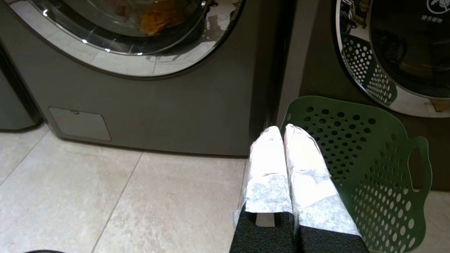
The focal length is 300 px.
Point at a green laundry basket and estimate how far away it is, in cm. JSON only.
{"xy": [359, 133], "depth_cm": 74.7}
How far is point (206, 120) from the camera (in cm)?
82.4
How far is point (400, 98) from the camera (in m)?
0.67
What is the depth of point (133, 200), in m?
0.81
